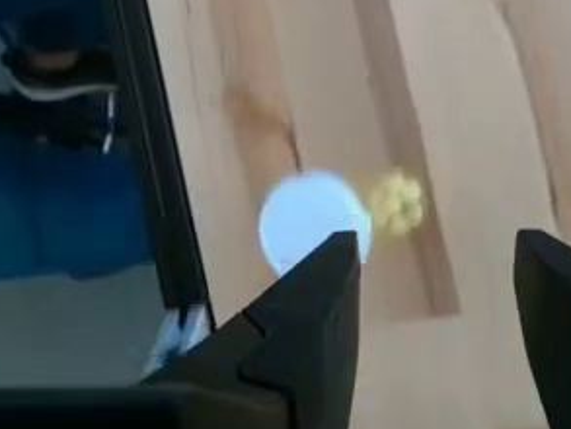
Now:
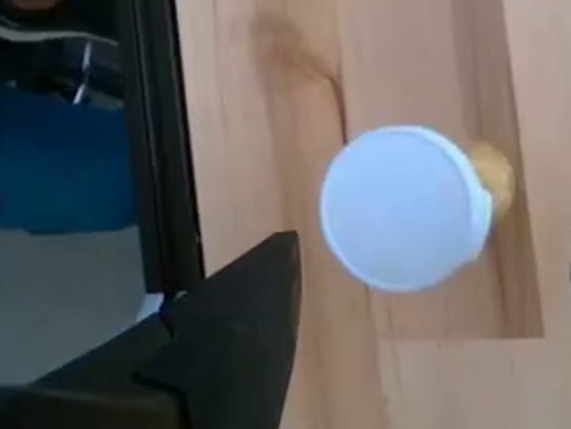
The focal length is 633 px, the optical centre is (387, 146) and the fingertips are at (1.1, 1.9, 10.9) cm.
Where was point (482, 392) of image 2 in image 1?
[421, 361]
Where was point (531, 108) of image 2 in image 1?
[433, 143]
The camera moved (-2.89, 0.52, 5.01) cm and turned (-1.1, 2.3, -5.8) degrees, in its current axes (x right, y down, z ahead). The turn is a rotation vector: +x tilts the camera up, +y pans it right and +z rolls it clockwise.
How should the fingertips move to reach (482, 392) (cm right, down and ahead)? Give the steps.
Same point in image 1: (421, 361)
Lens distortion: small
Corrected for the turn = (421, 361) rotated by (1.1, -2.3, 5.8) degrees = (374, 348)
Shift in x = 374 − 482 = -108 px
Pixels from centre = 374 − 387 = -13 px
Depth = (focal length × move right − pixels from centre × move ahead) / shift = (633 × (-2.89) − (-13) × 5.01) / (-108) = (-1829.37 − (-65.13)) / (-108) = -1764.24 / (-108) = 16.3 cm
Right of the camera = (x − centre x) × depth / focal length = (482 − 387) × 16.3 / 633 = 2.4 cm
Down from the camera = (y − centre y) × depth / focal length = (392 − 146) × 16.3 / 633 = 6.3 cm
Offset = (right, down, depth) − fingertips = (2.4, 6.3, 16.3) − (1.1, 1.9, 10.9) = (1.3, 4.4, 5.4) cm
Is that point where the fingertips would close? no
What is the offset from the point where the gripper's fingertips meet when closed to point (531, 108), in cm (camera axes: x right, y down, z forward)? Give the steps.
Same point in image 1: (433, 143)
Lens distortion: small
Corrected for the turn = (433, 143) rotated by (1.1, -2.3, 5.8) degrees = (408, 134)
Shift in x = 408 − 531 = -123 px
Pixels from centre = 408 − 387 = 21 px
Depth = (focal length × move right − pixels from centre × move ahead) / shift = (633 × (-2.89) − 21 × 5.01) / (-123) = (-1829.37 − 105.21) / (-123) = -1934.58 / (-123) = 15.7 cm
Right of the camera = (x − centre x) × depth / focal length = (531 − 387) × 15.7 / 633 = 3.6 cm
Down from the camera = (y − centre y) × depth / focal length = (108 − 146) × 15.7 / 633 = -0.9 cm
Offset = (right, down, depth) − fingertips = (3.6, -0.9, 15.7) − (1.1, 1.9, 10.9) = (2.5, -2.8, 4.8) cm
Is that point where the fingertips would close? no
